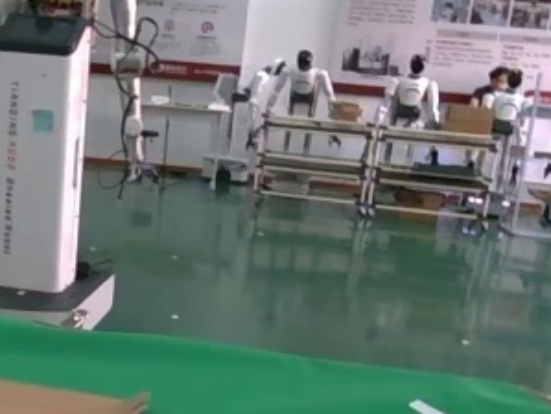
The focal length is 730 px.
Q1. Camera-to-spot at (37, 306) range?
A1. About 240cm from the camera.

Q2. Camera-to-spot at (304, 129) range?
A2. About 624cm from the camera.

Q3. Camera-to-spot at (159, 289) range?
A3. About 361cm from the camera.

